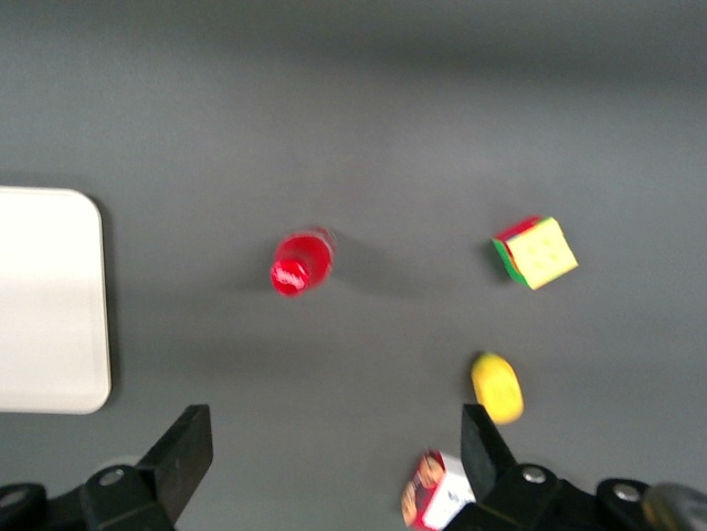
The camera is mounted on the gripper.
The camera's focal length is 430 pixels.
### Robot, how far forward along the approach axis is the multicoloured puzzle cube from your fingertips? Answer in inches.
11.9

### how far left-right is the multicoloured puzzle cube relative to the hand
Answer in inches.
7.6 to the right

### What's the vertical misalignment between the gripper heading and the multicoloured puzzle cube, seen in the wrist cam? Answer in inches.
1.3 up

